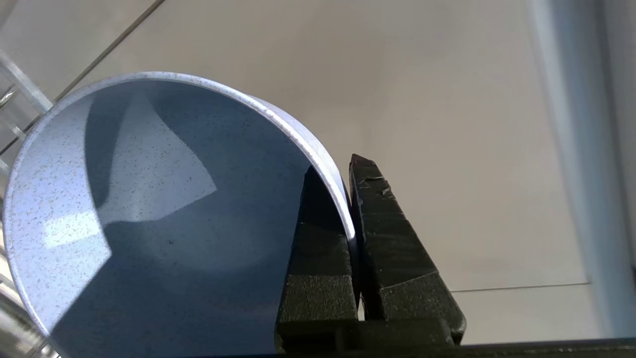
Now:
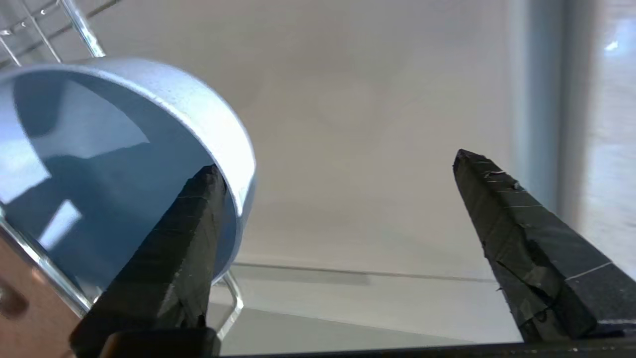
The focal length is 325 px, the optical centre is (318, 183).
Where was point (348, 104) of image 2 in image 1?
[357, 120]
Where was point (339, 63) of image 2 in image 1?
[340, 78]
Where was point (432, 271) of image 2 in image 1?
[485, 283]
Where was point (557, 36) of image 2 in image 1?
out of view
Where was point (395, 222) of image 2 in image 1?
[433, 237]
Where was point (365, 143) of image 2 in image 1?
[385, 158]
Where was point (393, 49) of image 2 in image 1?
[399, 50]
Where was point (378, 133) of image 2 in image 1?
[398, 145]
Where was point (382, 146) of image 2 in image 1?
[405, 159]
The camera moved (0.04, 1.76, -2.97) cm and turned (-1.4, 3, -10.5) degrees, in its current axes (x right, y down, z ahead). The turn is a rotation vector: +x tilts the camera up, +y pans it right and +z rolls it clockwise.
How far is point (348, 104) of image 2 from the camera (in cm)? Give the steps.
Same point in image 1: (357, 120)
Lens distortion: small
With the camera's turn undone = (357, 120) rotated by (1.4, -3, 10.5) degrees = (352, 119)
Parallax in y = 119 - 104 = 15 px
Pixels from centre = 119 - 183 = -64 px
Depth = (focal length * move down - pixels from centre * move ahead) / parallax = (325 * 1.76 - (-64) * (-2.97)) / 15 = (572 - 190.08) / 15 = 381.92 / 15 = 25.5 cm
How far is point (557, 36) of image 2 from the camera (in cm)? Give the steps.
Same point in image 1: out of view, so can't triangulate
Depth by eye ~ 19.2 cm
